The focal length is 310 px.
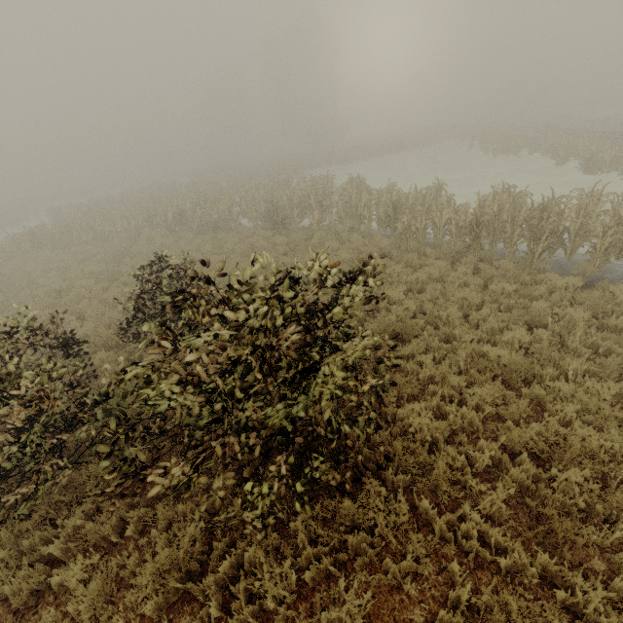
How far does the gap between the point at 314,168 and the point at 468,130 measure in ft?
67.5

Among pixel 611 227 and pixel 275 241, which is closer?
pixel 611 227

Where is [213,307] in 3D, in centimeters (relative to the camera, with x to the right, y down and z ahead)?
(-135, -6, 431)

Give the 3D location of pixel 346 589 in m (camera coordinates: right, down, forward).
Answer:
(0.43, 3.43, 3.85)

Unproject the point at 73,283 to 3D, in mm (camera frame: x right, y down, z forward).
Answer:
(-10894, -1270, 14258)

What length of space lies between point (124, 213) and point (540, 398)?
28.1m

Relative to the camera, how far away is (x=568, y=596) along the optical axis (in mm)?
3334

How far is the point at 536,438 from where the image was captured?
15.1 ft

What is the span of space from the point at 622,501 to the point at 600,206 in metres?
10.6

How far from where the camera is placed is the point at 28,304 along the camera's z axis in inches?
511

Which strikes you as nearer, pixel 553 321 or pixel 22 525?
pixel 22 525

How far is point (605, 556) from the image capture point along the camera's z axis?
3.70 meters

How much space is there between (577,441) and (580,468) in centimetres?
46

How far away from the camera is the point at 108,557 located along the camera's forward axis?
4516 millimetres

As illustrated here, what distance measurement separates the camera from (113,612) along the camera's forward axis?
3.99 meters

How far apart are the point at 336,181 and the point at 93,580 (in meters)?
32.0

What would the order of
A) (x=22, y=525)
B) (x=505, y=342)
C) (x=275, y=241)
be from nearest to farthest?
(x=22, y=525) → (x=505, y=342) → (x=275, y=241)

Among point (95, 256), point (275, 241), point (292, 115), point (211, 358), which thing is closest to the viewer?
point (211, 358)

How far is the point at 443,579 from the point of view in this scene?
3783mm

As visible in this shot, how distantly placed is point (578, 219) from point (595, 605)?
9820 mm

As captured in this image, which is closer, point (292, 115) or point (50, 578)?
point (50, 578)
